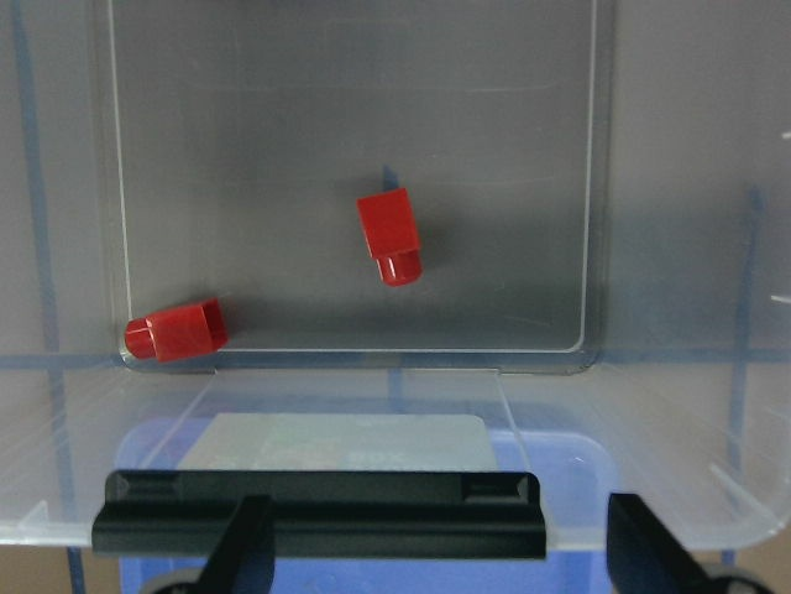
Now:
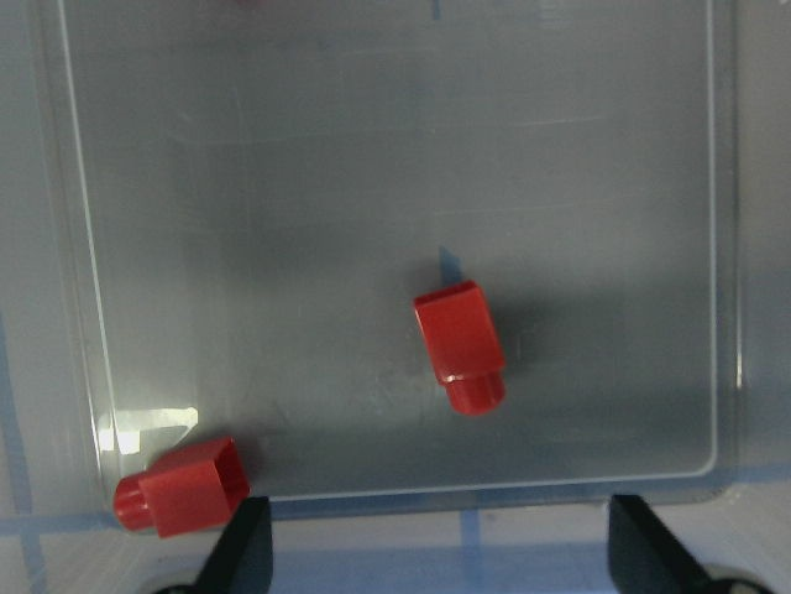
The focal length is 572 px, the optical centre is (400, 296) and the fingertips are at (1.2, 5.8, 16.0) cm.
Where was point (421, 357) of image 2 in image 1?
[362, 246]
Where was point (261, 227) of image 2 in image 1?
[248, 148]
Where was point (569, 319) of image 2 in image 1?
[478, 226]
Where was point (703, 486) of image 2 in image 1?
[573, 362]
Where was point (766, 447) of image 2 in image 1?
[621, 333]
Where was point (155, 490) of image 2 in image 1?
[157, 324]
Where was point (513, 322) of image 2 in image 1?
[438, 228]
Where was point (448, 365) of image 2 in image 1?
[378, 244]
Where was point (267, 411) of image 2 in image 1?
[245, 281]
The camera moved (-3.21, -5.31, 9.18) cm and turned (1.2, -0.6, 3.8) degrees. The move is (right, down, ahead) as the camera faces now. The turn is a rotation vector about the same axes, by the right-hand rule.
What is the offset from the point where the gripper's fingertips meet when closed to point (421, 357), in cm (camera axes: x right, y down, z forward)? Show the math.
Match in image 1: (362, 246)
Lens distortion: small
Without the rotation = (362, 246) rotated by (-1.2, 0.6, -3.8) degrees = (365, 260)
Disparity in y = 260 - 357 = -97 px
Pixels from centre = 260 - 296 = -36 px
Depth = (focal length * move down - pixels from centre * move ahead) / disparity = (572 * (-5.31) - (-36) * 9.18) / (-97) = (-3037.32 - (-330.48)) / (-97) = -2706.84 / (-97) = 27.9 cm
Right of the camera = (x - centre x) * depth / focal length = (421 - 400) * 27.9 / 572 = 1.0 cm
Down from the camera = (y - centre y) * depth / focal length = (357 - 296) * 27.9 / 572 = 3.0 cm
From the fingertips = (right, down, depth) - fingertips = (1.0, 3.0, 27.9) - (1.2, 5.8, 16.0) = (-0.2, -2.8, 11.9) cm
Between the fingers? no
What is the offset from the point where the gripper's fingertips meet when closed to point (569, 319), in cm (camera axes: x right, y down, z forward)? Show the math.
Match in image 1: (478, 226)
Lens distortion: small
Without the rotation = (478, 226) rotated by (-1.2, 0.6, -3.8) degrees = (479, 233)
Disparity in x = 479 - 569 = -90 px
Pixels from centre = 479 - 400 = 79 px
Depth = (focal length * move right - pixels from centre * move ahead) / disparity = (572 * (-3.21) - 79 * 9.18) / (-90) = (-1836.12 - 725.22) / (-90) = -2561.34 / (-90) = 28.5 cm
Right of the camera = (x - centre x) * depth / focal length = (569 - 400) * 28.5 / 572 = 8.4 cm
Down from the camera = (y - centre y) * depth / focal length = (319 - 296) * 28.5 / 572 = 1.1 cm
From the fingertips = (right, down, depth) - fingertips = (8.4, 1.1, 28.5) - (1.2, 5.8, 16.0) = (7.2, -4.7, 12.5) cm
Between the fingers? no
